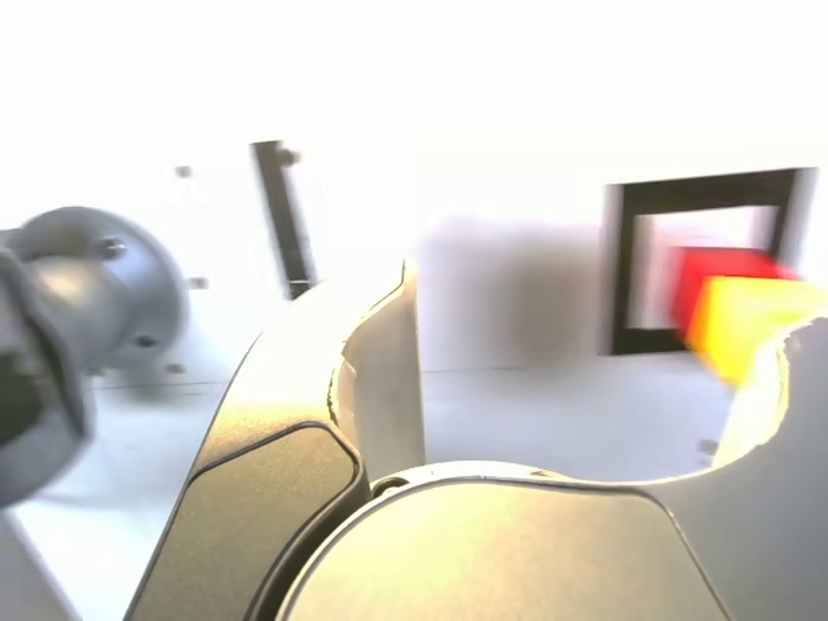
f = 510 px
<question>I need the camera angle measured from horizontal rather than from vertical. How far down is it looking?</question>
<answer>63 degrees</answer>
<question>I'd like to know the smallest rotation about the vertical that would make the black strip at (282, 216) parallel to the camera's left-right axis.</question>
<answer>82 degrees</answer>
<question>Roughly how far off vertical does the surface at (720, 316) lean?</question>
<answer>1 degree</answer>
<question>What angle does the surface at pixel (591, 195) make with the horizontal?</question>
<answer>0 degrees</answer>
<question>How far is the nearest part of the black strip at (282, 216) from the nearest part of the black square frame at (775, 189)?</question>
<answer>17.4 centimetres</answer>
